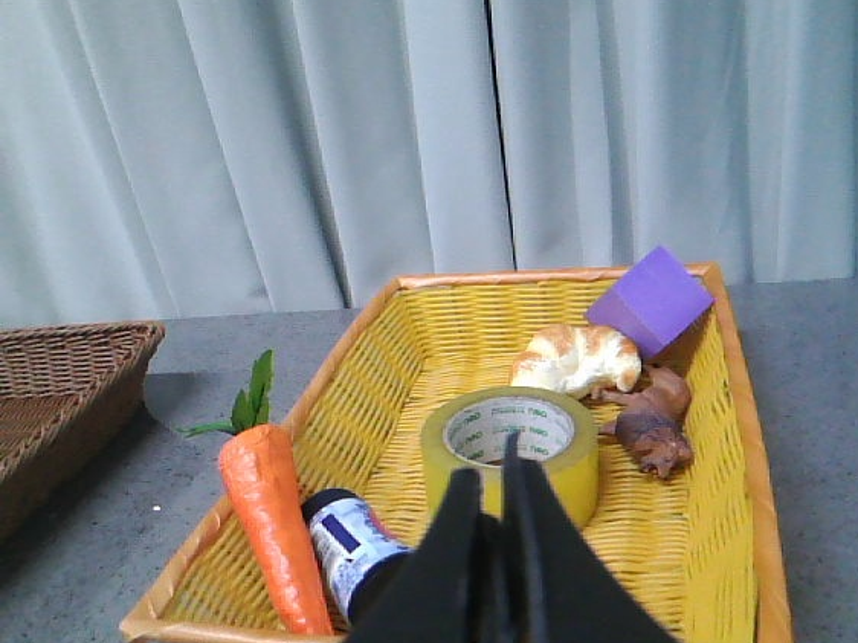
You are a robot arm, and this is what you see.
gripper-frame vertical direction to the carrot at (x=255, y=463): down
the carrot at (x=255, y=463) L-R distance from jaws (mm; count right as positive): -128
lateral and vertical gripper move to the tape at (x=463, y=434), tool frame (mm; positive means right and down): [-19, +173]
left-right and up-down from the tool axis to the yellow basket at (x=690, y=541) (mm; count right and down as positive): [+110, +193]
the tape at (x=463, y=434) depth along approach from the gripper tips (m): 0.334
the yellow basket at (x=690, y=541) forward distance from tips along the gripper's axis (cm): 25.2
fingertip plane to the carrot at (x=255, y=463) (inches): 10.0
